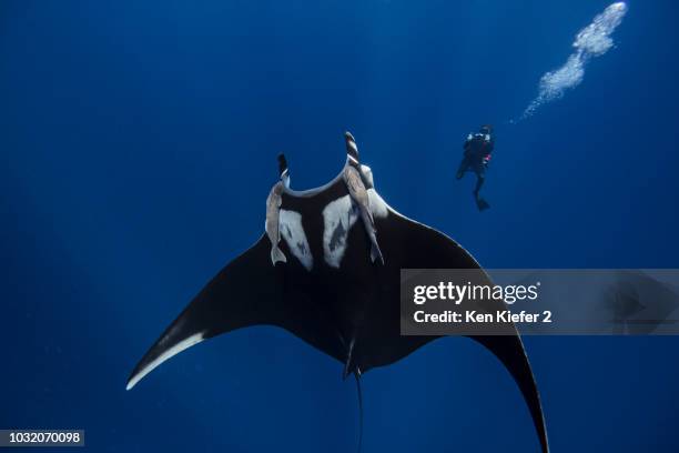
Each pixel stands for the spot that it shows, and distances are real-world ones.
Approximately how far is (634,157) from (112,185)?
16.8 meters

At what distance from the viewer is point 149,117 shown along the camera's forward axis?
11195 millimetres

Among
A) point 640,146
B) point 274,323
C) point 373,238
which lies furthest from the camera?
point 640,146

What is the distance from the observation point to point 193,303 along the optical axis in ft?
11.6

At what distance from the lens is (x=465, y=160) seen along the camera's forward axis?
9.53m

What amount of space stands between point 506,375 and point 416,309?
12.6 meters

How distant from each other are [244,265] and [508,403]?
14.4 meters

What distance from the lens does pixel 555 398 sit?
608 inches

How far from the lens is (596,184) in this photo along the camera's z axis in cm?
1357

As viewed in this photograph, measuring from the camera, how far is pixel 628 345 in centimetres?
1548

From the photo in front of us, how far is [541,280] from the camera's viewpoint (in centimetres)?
998

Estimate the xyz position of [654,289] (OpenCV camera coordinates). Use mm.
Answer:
(9657, 1925, 12109)

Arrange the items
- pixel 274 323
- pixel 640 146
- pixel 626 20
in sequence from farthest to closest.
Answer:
1. pixel 640 146
2. pixel 626 20
3. pixel 274 323

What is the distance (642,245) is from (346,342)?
16.3 m

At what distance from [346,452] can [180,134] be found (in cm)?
1157

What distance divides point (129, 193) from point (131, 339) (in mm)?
5112

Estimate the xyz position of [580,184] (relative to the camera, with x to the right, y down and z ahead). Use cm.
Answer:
(826, -142, 1351)

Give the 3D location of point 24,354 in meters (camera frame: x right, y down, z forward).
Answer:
(-11.42, 4.65, 14.32)

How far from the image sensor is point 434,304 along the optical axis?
3.38 m

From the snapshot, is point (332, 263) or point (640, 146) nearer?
point (332, 263)

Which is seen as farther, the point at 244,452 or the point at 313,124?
the point at 244,452

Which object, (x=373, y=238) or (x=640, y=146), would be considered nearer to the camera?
(x=373, y=238)

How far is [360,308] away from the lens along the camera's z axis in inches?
130
